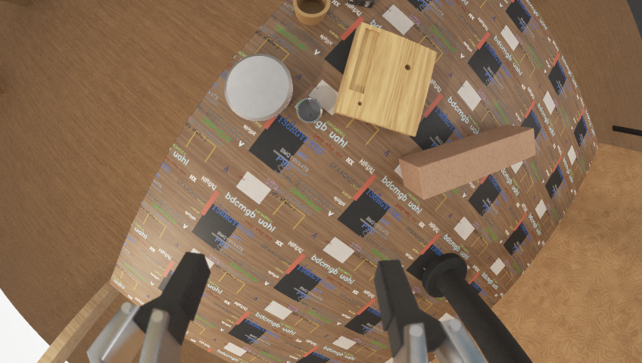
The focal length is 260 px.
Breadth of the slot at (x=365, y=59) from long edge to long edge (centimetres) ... 1.9 cm
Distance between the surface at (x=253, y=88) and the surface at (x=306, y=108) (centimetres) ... 7.5 cm
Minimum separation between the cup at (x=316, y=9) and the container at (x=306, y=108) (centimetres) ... 10.2 cm
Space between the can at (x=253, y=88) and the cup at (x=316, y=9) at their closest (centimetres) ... 6.3 cm
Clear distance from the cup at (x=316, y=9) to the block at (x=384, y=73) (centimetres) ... 4.4 cm
